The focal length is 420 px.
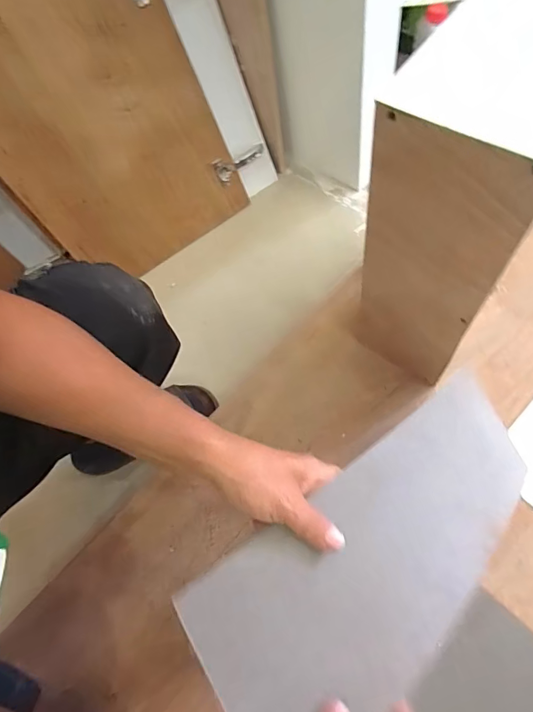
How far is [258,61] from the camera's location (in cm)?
86.7

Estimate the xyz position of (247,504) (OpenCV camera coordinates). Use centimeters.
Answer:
(-0.9, 10.6, 31.7)

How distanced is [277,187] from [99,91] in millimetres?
414

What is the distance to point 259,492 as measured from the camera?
1.038ft

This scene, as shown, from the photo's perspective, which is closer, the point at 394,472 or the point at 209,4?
the point at 394,472

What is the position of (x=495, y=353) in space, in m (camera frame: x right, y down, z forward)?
(0.388, -0.008, 0.652)

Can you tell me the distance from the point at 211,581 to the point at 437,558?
0.206 metres

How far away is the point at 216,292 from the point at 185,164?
272mm

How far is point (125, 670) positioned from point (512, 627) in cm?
49.5

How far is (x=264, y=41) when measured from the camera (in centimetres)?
82.8

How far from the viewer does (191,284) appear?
0.937 m

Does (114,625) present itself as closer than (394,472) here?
No

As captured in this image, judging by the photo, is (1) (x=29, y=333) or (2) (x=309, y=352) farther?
(2) (x=309, y=352)

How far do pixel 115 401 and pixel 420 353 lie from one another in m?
0.440

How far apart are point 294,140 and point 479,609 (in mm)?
964

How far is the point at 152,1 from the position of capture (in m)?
0.679

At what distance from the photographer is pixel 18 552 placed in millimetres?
785

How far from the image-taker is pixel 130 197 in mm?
869

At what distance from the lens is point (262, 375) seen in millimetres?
751

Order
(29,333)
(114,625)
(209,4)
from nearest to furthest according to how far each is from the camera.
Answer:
(29,333)
(114,625)
(209,4)

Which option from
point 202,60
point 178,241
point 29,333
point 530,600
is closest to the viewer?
point 29,333

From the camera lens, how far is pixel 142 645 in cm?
59.0

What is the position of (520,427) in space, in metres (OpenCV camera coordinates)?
(0.391, 0.105, 0.595)
